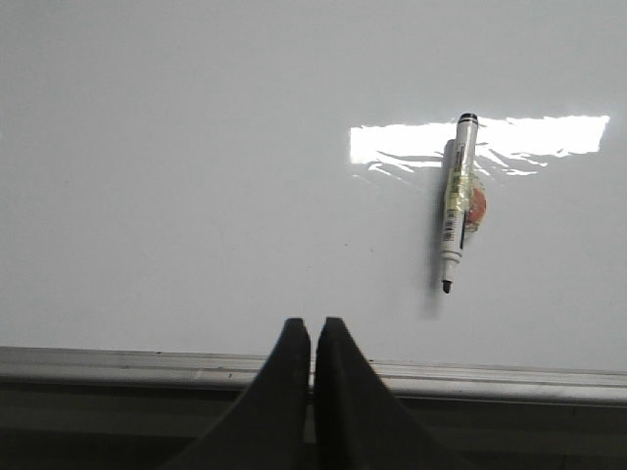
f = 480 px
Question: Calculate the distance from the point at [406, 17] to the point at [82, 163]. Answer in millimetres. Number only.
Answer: 289

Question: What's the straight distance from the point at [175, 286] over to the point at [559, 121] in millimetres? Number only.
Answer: 318

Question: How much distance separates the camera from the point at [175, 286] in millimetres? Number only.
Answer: 335

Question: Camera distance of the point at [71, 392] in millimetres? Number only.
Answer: 313

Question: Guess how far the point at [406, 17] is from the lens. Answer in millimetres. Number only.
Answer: 416

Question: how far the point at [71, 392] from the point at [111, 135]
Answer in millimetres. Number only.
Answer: 186

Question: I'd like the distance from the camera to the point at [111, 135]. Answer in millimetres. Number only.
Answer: 376

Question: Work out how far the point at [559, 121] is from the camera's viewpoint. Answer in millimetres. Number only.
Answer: 383

